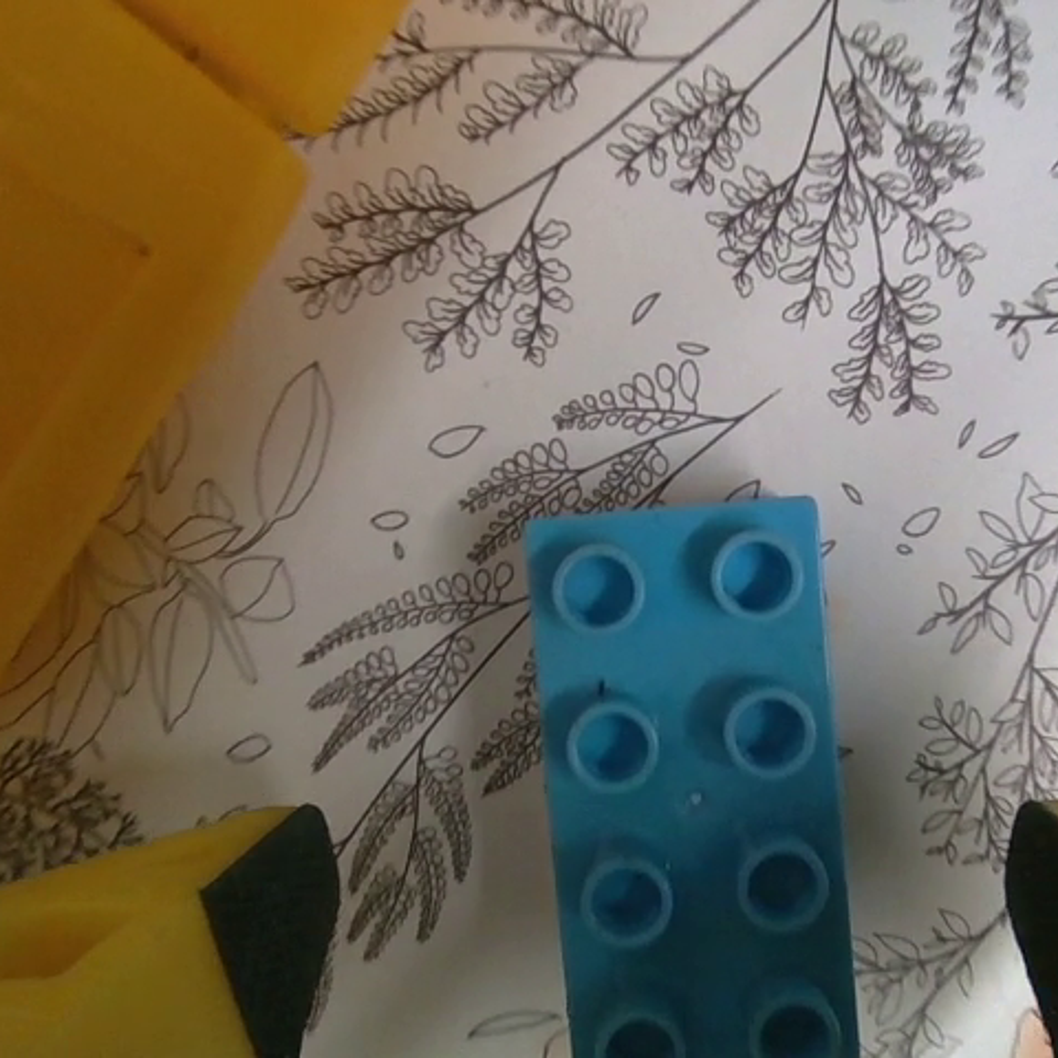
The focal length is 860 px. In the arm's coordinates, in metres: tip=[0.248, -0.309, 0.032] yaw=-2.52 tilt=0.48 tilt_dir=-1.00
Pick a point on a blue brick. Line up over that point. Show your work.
Blue brick: pixel (691, 750)
Where the gripper would land: (669, 844)
Error right in the image: about 0.002 m
Error up in the image: about 0.012 m
Image right, in the arm's axes = (cos(yaw), sin(yaw)) = (cos(-2.52), sin(-2.52)) = (-0.813, -0.582)
Image up, in the arm's axes = (-sin(yaw), cos(yaw)) = (0.582, -0.813)
Move = error right * image right + error up * image up = 0.002 * (-0.813, -0.582) + 0.012 * (0.582, -0.813) = (0.005, -0.011) m
Goal = tip + move = (0.248, -0.309) + (0.005, -0.011) = (0.253, -0.320) m
Distance to move = sqrt(0.005^2 + (-0.011)^2) = 0.012 m
Lined up before moving (within 0.02 m)? 0.012 < 0.02, so yes
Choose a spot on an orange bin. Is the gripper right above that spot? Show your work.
Orange bin: pixel (95, 287)
Where the gripper would land: (669, 844)
Error right in the image: about -0.049 m
Error up in the image: about 0.056 m
Image right, in the arm's axes = (cos(yaw), sin(yaw)) = (cos(-2.52), sin(-2.52)) = (-0.813, -0.582)
Image up, in the arm's axes = (-sin(yaw), cos(yaw)) = (0.582, -0.813)
Move = error right * image right + error up * image up = -0.049 * (-0.813, -0.582) + 0.056 * (0.582, -0.813) = (0.072, -0.017) m
Goal = tip + move = (0.248, -0.309) + (0.072, -0.017) = (0.320, -0.326) m
Distance to move = sqrt(0.072^2 + (-0.017)^2) = 0.074 m
Lined up (within 0.02 m)? 0.074 >= 0.02, so no
